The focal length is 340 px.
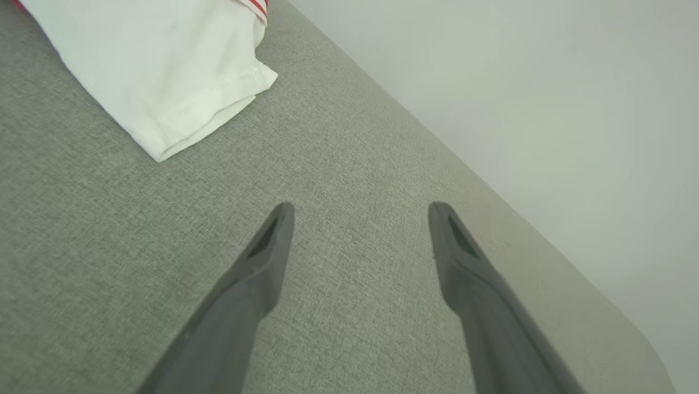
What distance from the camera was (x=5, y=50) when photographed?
0.524 feet

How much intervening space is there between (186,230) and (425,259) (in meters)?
0.168

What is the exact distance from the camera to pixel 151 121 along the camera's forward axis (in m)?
0.178

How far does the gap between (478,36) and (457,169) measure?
0.845ft

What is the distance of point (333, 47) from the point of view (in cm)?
40.8

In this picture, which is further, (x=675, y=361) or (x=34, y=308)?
(x=675, y=361)

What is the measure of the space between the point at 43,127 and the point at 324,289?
15.8 cm

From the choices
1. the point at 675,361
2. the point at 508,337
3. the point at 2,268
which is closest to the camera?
the point at 508,337

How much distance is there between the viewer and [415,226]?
0.271 m

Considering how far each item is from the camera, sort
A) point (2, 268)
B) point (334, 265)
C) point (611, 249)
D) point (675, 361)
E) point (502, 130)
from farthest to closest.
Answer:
point (675, 361) → point (611, 249) → point (502, 130) → point (334, 265) → point (2, 268)

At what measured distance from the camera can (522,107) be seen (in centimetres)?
56.3

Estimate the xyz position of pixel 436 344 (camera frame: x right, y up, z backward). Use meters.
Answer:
(0.057, -0.098, -0.216)

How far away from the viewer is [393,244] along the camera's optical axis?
24.2cm

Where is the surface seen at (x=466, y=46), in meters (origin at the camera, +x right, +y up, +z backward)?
(0.188, 0.243, -0.535)

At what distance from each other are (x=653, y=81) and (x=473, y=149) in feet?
0.947

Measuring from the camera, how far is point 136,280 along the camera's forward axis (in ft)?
0.471

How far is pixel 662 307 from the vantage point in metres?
0.711

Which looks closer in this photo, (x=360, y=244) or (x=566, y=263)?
(x=360, y=244)

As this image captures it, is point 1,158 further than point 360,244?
No

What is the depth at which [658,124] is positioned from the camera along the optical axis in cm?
52.4

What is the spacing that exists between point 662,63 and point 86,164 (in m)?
0.706

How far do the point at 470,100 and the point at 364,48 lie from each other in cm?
20.4

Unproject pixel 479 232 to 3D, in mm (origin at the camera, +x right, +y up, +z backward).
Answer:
(130, -36, -331)
